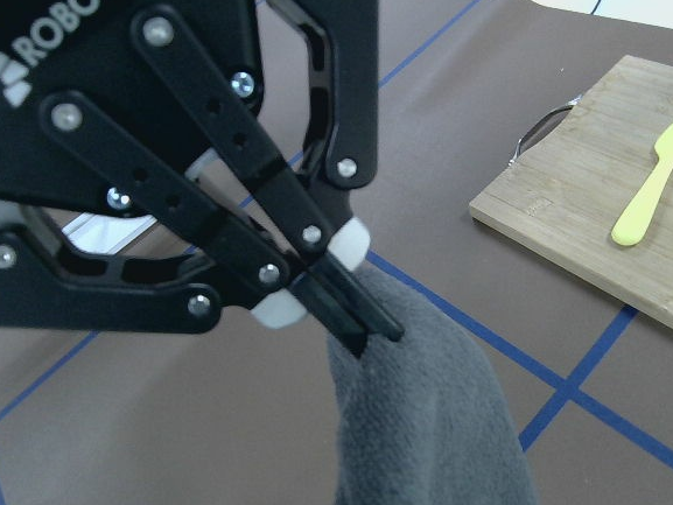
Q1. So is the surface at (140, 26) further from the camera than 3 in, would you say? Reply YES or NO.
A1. YES

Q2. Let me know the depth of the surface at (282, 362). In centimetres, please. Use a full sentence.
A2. From the viewpoint of this photo, the surface at (282, 362) is 47.9 cm away.

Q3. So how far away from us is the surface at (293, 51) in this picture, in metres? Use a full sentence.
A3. The surface at (293, 51) appears at a camera distance of 0.814 m.

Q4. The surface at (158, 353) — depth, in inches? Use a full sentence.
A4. The surface at (158, 353) lies at roughly 21.1 in from the camera.

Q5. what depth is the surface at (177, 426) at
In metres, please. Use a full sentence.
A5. In this image, the depth of the surface at (177, 426) is roughly 0.477 m.

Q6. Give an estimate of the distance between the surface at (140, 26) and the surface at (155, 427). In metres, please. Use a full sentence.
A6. Taking depth into account, the surface at (140, 26) and the surface at (155, 427) are 0.443 m apart.

